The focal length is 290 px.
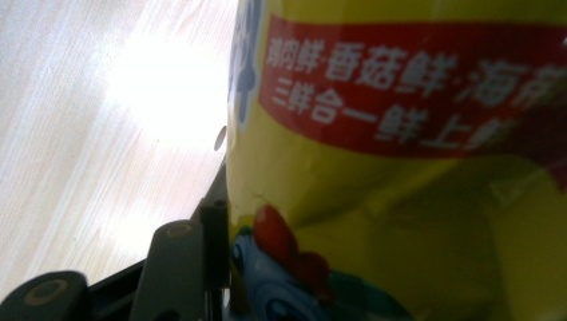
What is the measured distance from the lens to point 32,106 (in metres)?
0.16

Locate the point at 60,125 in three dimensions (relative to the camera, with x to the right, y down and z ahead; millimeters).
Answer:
(-139, -22, 180)

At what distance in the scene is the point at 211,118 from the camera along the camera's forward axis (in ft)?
1.12

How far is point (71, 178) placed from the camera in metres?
0.21

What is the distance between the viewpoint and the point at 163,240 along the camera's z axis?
0.08 metres

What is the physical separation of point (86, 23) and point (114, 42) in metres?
0.02

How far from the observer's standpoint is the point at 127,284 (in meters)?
0.07

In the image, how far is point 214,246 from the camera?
86 millimetres

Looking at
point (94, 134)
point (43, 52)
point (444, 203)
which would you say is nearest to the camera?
point (444, 203)

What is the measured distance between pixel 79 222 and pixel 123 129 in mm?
84

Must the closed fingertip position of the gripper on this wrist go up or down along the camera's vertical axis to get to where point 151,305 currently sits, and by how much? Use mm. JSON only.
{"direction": "down", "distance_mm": 21}

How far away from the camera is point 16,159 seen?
162mm

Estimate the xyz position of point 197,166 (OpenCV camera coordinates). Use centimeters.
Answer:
(-10.9, 0.8, 36.9)

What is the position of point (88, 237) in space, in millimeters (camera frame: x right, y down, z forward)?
(-164, 65, 244)

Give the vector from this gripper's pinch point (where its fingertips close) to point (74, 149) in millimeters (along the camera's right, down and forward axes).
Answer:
(-152, -14, 85)

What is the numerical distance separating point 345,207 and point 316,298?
2.1 centimetres

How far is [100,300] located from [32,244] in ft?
0.61

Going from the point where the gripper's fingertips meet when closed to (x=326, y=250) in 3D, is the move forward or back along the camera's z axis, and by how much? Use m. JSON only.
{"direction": "back", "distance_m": 0.054}

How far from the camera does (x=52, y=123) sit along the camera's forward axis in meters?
0.17

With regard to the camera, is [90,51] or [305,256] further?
[90,51]

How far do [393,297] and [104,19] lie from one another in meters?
0.21

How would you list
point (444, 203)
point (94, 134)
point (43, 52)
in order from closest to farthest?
point (444, 203), point (43, 52), point (94, 134)

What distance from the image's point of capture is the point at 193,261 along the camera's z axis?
68mm

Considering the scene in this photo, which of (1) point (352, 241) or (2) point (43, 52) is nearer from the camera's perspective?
(1) point (352, 241)

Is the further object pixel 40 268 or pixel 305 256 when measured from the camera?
pixel 40 268

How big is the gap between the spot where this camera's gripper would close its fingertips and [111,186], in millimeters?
199
